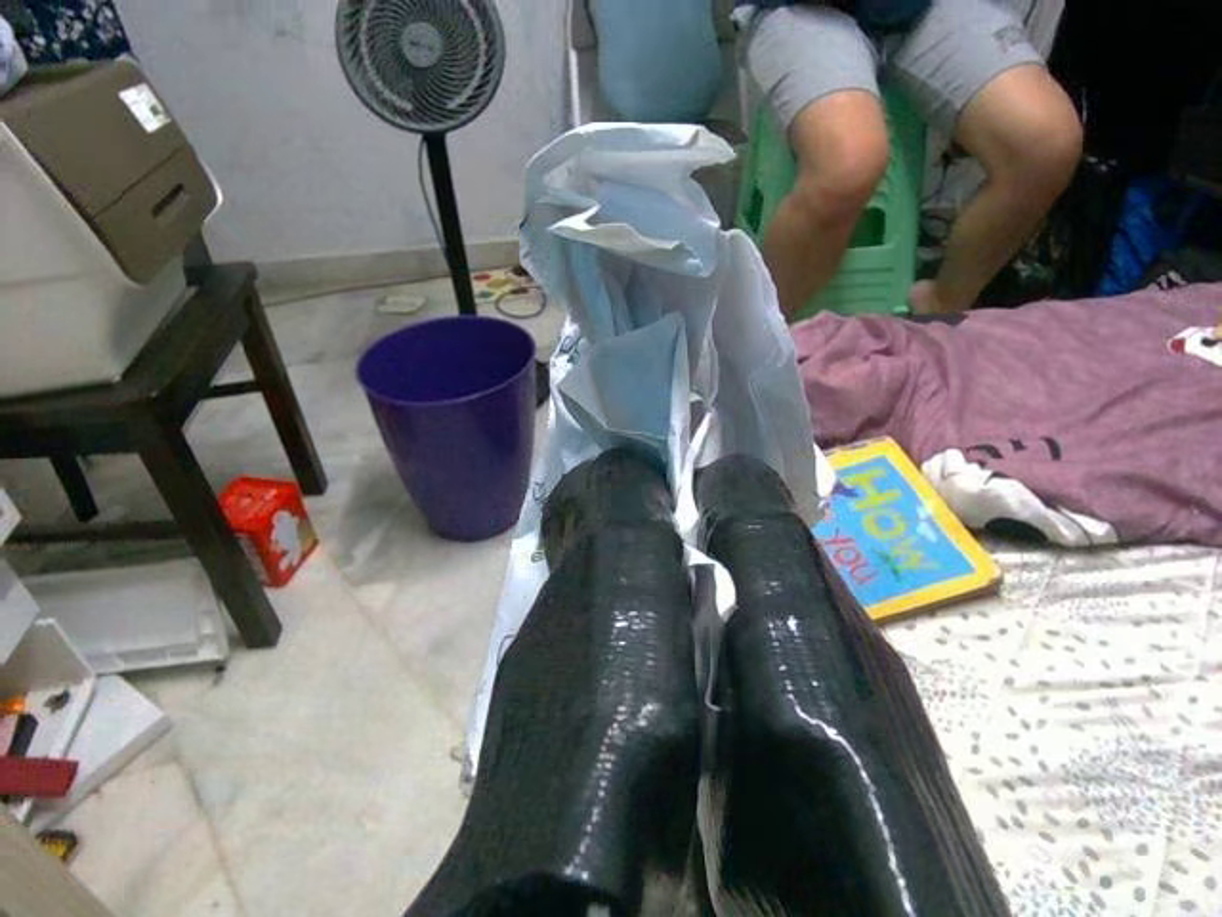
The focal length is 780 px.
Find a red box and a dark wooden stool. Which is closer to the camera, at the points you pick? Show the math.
Red box: at (268, 528), depth ≈ 111.1 cm
Dark wooden stool: at (161, 392), depth ≈ 86.2 cm
Comparison: 86.2 < 111.1
Closer to the camera: dark wooden stool
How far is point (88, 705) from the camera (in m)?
0.983
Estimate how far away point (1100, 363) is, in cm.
79.6
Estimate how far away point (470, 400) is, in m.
1.026
